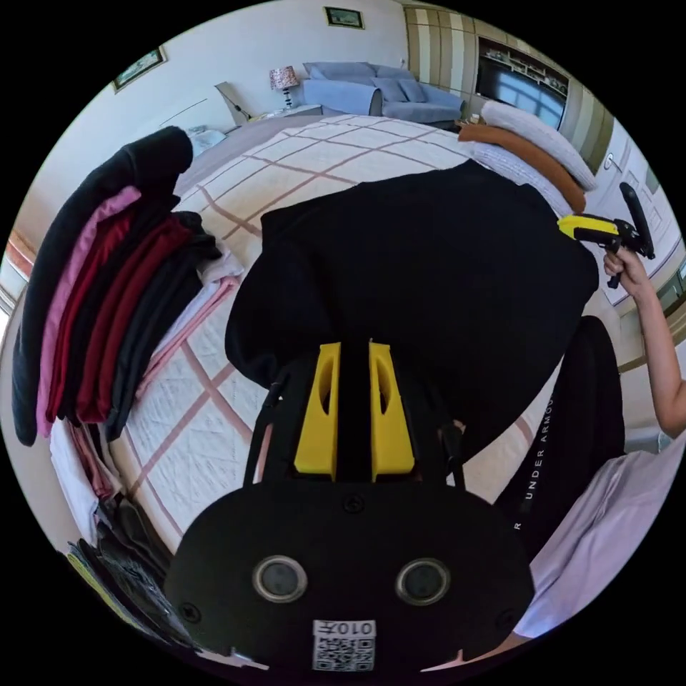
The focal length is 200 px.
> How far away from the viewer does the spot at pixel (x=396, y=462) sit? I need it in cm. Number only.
6.2
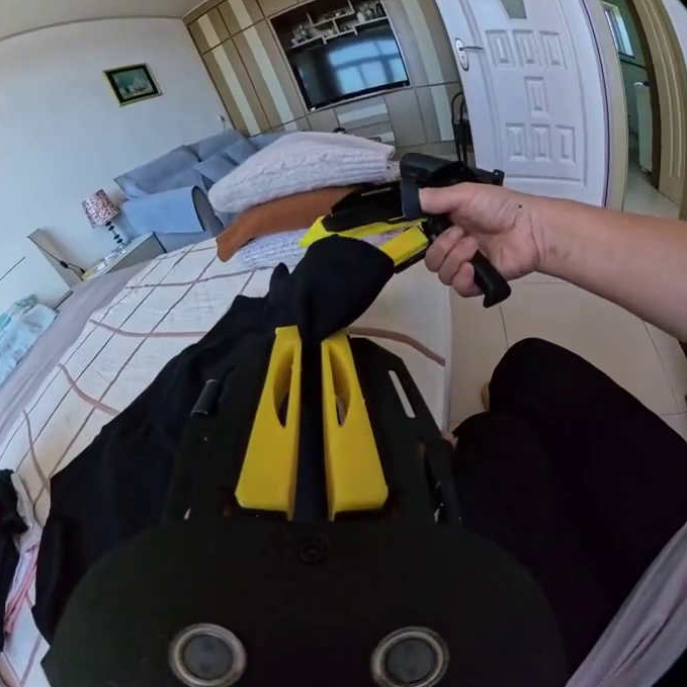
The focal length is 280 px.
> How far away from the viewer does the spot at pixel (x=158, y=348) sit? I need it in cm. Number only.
45.4
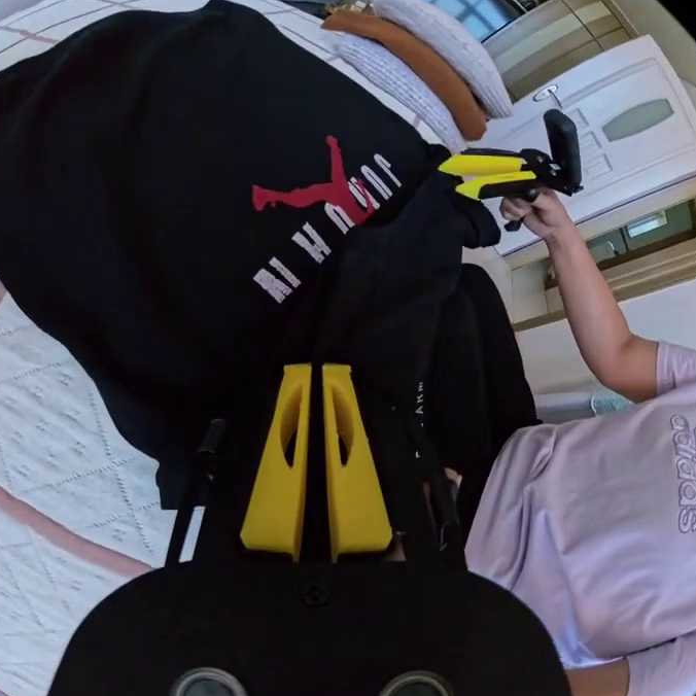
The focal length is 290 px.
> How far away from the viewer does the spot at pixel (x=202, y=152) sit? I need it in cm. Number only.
18.1
